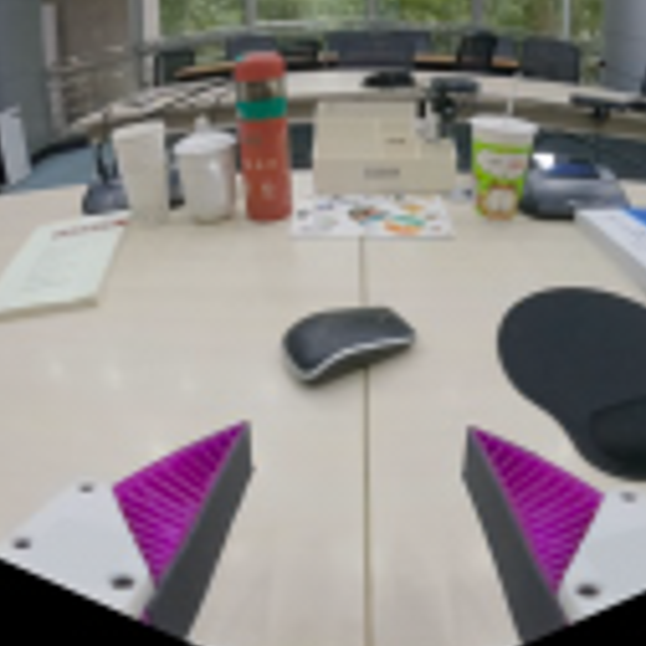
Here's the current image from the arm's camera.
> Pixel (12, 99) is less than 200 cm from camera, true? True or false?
false
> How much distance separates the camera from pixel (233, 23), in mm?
4309 mm
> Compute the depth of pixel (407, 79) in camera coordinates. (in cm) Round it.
155 cm
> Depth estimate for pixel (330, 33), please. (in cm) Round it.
376 cm
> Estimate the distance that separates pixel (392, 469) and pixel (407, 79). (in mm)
1663 mm
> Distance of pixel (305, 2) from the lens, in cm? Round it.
418 cm
